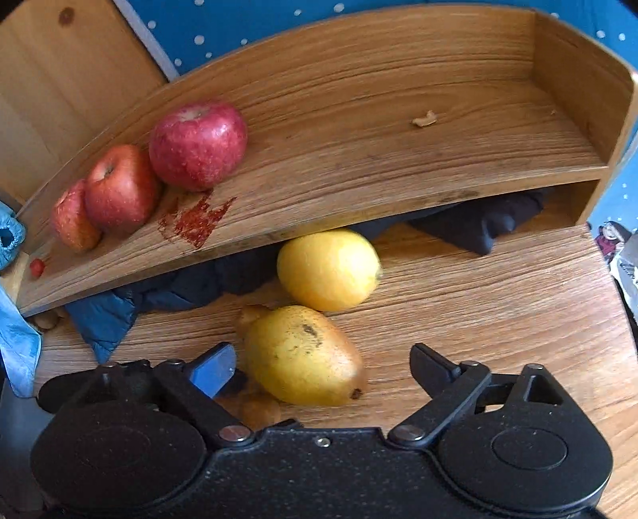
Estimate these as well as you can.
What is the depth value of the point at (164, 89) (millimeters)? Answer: 165 millimeters
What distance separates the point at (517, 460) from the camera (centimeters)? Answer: 4 centimeters
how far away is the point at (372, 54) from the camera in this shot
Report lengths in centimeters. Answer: 16 centimeters
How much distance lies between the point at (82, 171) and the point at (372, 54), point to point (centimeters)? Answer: 27 centimeters
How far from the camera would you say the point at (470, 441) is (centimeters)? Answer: 5 centimeters
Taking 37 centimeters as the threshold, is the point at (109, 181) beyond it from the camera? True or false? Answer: false
